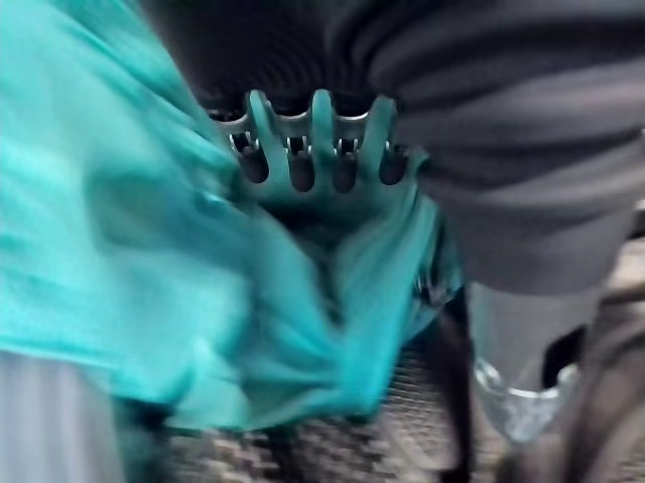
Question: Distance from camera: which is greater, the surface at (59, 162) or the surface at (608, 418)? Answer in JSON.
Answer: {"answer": "surface at (608, 418)"}

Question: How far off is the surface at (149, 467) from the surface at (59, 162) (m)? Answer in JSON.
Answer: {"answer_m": 0.101}

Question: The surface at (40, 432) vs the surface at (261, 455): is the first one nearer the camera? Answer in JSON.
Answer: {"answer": true}

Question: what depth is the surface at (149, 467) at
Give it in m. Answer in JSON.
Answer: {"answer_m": 0.105}

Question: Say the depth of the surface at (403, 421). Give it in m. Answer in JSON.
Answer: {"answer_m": 0.147}

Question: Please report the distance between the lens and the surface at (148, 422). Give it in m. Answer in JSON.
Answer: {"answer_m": 0.107}

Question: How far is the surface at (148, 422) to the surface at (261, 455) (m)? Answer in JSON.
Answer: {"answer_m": 0.041}

